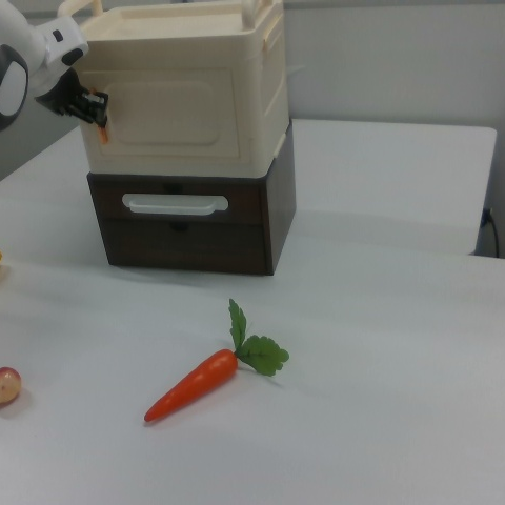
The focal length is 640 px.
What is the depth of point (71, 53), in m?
0.920
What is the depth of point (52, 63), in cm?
91.3
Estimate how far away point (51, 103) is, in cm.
98.7
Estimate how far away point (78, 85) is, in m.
0.999
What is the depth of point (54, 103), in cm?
98.8
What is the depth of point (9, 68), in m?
0.826
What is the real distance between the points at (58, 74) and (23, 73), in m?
0.088
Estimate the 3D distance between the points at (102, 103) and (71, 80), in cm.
6.5
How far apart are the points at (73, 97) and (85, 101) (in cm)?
2.7
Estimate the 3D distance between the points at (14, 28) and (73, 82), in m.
0.158
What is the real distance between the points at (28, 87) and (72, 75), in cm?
8.4
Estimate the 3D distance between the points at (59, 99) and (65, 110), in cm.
8.4
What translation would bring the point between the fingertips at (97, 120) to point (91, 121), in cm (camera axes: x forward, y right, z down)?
0.0, -1.1, 0.2
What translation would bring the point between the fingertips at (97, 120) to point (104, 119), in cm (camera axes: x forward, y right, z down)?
-1.9, 1.6, 0.2
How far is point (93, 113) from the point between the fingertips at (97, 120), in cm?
5.6
